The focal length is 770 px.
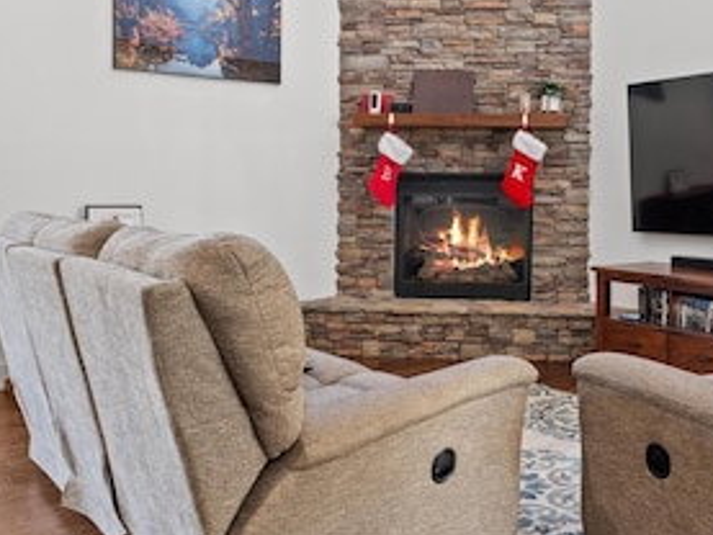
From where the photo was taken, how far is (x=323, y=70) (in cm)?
529

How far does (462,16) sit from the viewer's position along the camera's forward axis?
4.96 meters

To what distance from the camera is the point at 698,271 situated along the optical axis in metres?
3.85

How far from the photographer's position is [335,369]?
264cm

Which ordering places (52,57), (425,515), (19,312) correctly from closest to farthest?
1. (425,515)
2. (19,312)
3. (52,57)

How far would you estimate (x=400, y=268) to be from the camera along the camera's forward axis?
520 centimetres

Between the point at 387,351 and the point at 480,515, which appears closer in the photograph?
the point at 480,515

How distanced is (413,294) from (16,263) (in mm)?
3049

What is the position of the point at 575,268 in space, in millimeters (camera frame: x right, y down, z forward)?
(1444, 12, 4864)

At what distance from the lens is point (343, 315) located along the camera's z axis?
16.5 feet

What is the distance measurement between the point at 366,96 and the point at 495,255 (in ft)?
4.43

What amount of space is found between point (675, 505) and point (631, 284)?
2687 millimetres

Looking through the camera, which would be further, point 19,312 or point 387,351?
point 387,351

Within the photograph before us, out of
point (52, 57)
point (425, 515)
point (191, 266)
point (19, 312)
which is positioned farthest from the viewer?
point (52, 57)

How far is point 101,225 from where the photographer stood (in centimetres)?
228

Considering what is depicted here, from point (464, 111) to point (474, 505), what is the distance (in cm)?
333

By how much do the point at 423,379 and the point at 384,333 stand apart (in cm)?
315

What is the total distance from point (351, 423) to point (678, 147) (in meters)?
3.20

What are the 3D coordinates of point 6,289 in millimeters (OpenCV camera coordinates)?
(-1086, 57, 2740)

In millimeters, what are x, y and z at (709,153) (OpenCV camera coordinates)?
(1937, -623, 3897)

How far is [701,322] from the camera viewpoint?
372 cm

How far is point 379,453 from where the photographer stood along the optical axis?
5.65 ft

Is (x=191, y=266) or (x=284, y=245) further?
(x=284, y=245)
